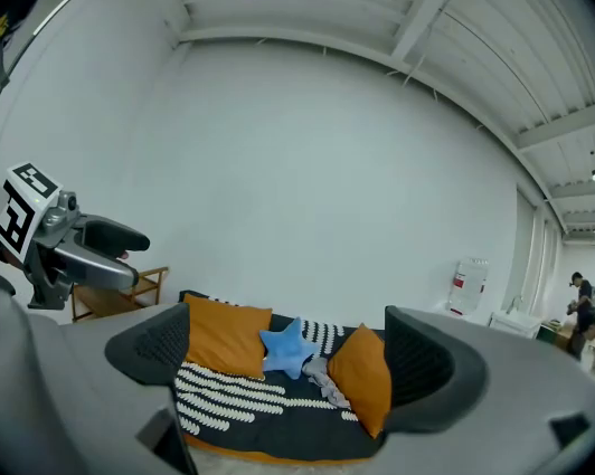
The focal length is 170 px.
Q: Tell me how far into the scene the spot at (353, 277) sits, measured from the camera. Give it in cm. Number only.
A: 114.7
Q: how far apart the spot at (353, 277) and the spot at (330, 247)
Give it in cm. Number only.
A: 27.1
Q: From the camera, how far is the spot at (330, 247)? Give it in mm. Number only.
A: 1134
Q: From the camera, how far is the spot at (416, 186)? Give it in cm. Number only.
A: 119.4
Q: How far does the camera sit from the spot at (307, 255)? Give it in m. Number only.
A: 1.122
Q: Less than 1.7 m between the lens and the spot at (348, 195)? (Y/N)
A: Y.
